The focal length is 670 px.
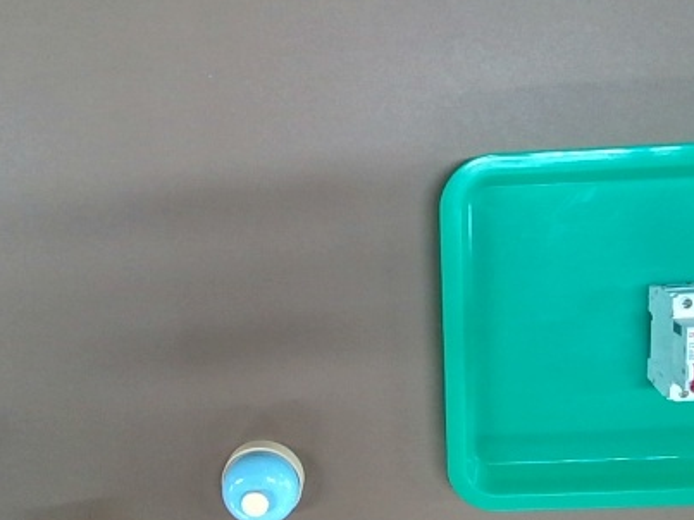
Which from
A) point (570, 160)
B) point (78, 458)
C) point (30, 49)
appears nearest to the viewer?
point (570, 160)

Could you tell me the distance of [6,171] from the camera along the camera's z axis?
1.619ft

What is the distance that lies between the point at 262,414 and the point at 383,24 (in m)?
0.299

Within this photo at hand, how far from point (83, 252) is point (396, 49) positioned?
271 millimetres

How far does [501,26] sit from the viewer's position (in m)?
0.455

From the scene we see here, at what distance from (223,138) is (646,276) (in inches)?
12.61

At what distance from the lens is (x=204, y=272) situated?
1.637ft

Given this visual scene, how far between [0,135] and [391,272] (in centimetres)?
29.9

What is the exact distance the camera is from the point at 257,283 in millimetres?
498

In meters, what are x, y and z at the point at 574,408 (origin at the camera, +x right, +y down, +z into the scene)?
(0.174, 0.114, 0.500)

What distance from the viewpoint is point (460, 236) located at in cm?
45.5

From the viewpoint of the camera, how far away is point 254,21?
18.27 inches

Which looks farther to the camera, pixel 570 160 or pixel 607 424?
pixel 607 424

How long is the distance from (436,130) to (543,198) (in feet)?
0.295

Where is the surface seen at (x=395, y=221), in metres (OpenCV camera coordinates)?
(0.035, -0.027, 0.483)

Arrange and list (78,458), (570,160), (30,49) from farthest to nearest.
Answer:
(78,458)
(30,49)
(570,160)

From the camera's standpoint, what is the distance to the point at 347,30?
46.2 centimetres

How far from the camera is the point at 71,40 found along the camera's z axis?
47.4 centimetres

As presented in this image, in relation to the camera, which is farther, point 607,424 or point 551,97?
point 607,424

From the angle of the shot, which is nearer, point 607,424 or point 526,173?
point 526,173

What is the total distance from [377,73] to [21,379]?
1.184 ft

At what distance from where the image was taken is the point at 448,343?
1.538 feet

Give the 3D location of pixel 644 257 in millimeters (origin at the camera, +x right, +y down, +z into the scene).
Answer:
(215, -2, 476)
